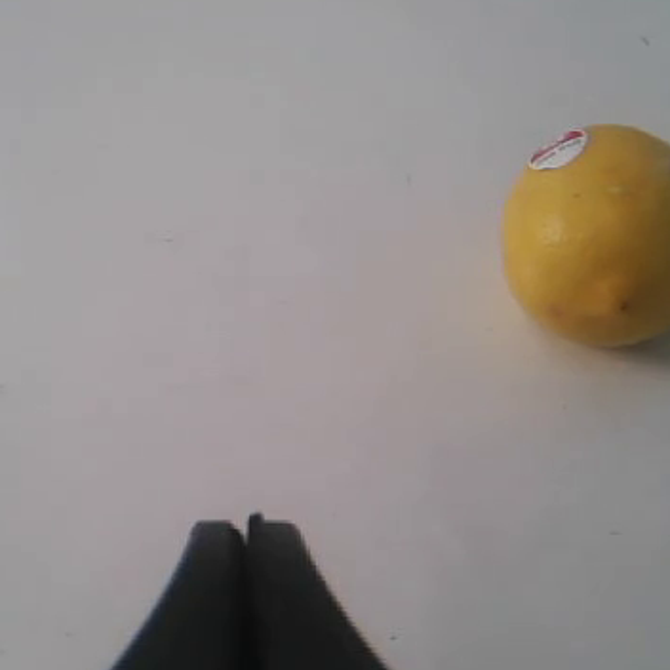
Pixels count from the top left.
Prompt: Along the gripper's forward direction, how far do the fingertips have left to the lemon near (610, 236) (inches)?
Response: 5.0 inches

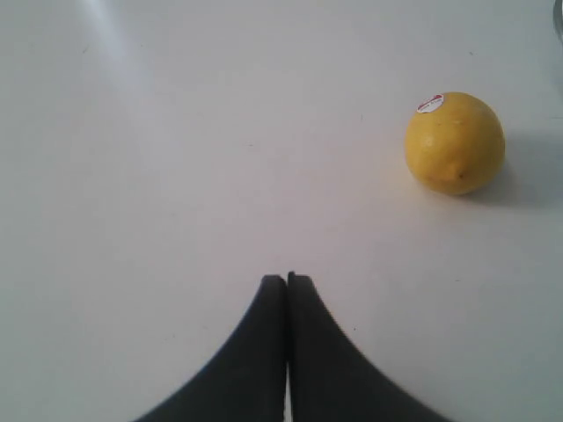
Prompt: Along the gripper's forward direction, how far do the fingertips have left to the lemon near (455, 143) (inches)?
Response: 5.0 inches

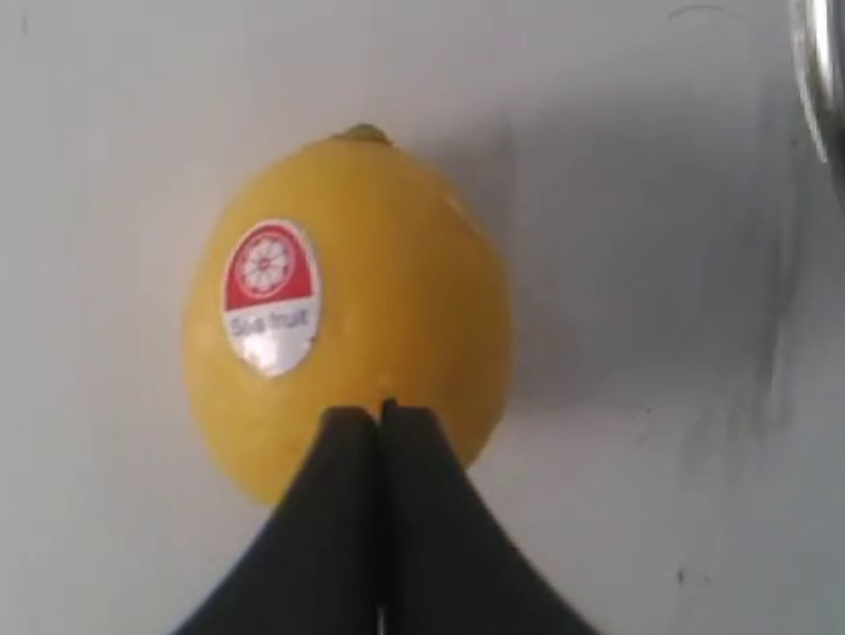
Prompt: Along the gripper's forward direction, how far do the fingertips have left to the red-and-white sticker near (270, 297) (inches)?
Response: 1.4 inches

